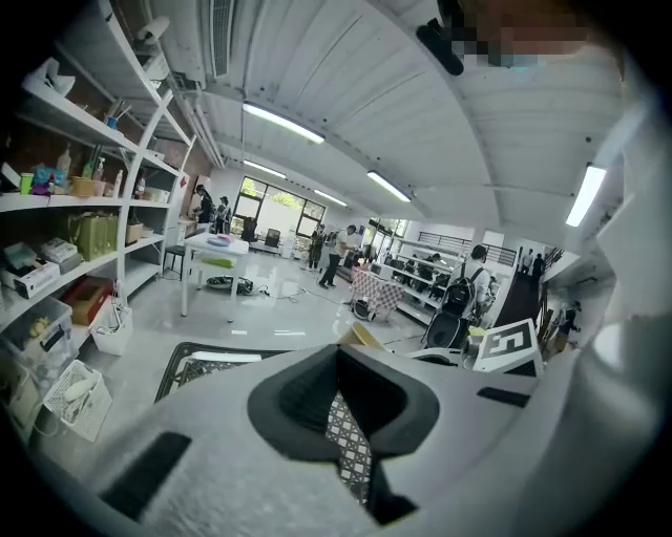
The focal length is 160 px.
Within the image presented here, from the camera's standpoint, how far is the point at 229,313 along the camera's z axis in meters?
1.488

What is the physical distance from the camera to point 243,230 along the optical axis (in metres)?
4.878

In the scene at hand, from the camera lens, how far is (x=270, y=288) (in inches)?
107.56

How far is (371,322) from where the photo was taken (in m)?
2.697

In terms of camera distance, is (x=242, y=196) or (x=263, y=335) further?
(x=242, y=196)

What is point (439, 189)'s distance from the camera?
266.1 cm

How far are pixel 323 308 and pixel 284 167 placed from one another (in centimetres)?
367.0

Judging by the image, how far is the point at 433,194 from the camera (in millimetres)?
2969

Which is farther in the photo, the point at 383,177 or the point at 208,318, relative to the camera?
the point at 383,177

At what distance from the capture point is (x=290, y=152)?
3.218 m

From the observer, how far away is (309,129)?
5.732 feet

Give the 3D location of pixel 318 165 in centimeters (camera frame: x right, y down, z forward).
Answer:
(-44.4, -254.7, 354.2)

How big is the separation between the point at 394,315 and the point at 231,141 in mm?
5654

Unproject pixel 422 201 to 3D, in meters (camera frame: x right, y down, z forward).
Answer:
(2.145, -1.625, 3.500)

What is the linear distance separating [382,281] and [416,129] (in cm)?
238.2

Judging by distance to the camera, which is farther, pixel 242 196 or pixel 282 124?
pixel 242 196

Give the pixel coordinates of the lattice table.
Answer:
(345, 444)

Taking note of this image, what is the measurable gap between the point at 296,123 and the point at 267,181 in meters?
3.542
